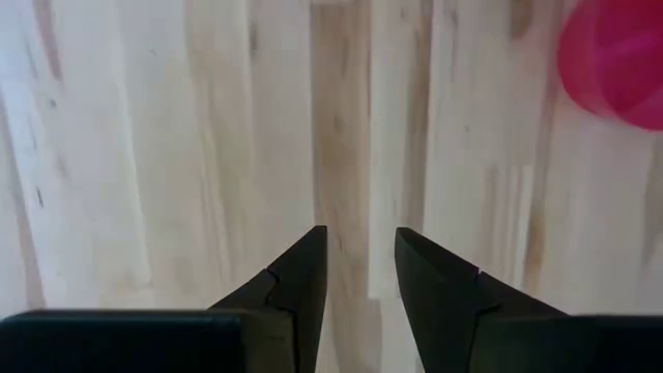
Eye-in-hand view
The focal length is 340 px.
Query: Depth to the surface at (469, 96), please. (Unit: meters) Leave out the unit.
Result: 0.250
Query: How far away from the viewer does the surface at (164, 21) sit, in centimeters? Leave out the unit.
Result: 23.3
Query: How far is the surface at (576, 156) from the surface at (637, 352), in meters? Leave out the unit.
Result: 0.280
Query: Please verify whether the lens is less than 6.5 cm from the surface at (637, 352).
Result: Yes
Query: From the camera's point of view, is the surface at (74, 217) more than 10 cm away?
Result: Yes
